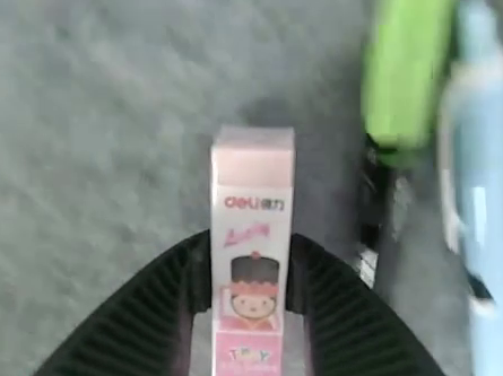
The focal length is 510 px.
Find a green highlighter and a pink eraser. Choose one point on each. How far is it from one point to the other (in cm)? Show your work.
Green highlighter: at (412, 34), depth ≈ 10.3 cm
Pink eraser: at (250, 260), depth ≈ 11.3 cm
Difference in the image plane ≈ 5.8 cm
Depth difference = 11.3 - 10.3 = 1.0 cm
Distance = √(difference in the image plane² + depth difference²) = √(5.8² + 1.0²) = 5.9 cm
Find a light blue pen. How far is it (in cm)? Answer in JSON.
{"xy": [479, 192], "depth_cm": 11.8}
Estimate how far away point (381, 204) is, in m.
0.123
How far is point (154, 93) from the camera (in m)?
0.119
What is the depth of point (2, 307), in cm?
15.1
